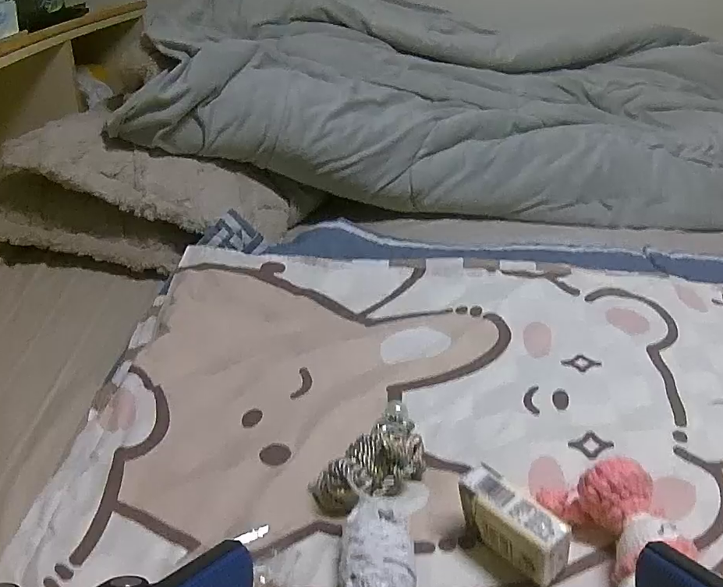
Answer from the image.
closer to camera: point (639,539) or point (295,450)?
A. point (639,539) B. point (295,450)
Answer: A
closer to camera: point (222,583) or point (235,251)?
A. point (235,251) B. point (222,583)
Answer: B
closer to camera: point (659,150) or point (204,534)?
A. point (659,150) B. point (204,534)
Answer: B
Please tell me the depth of point (572,176) as seen from the camera.
A. 78 cm B. 152 cm
Answer: A
